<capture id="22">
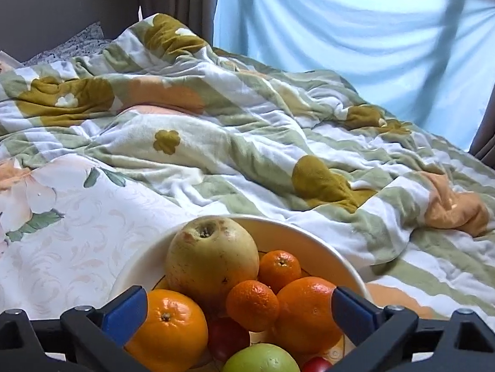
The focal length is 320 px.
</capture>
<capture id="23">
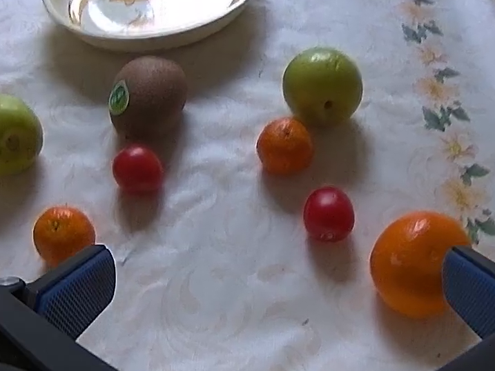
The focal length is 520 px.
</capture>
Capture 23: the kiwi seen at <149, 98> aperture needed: 4.7 cm
